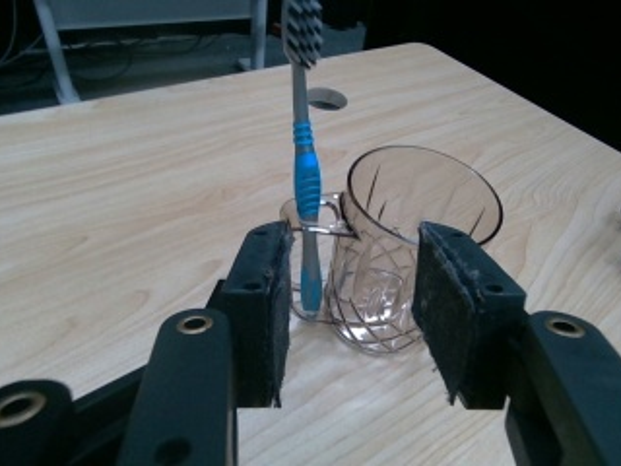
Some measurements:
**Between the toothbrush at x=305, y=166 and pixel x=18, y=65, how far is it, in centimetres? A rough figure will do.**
198 cm

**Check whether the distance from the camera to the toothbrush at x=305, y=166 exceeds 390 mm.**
no

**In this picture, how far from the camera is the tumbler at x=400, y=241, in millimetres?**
182 mm

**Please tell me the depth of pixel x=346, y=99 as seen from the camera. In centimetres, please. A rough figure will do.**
47 cm

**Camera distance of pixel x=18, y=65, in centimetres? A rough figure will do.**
167 cm

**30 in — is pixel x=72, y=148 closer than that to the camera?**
yes

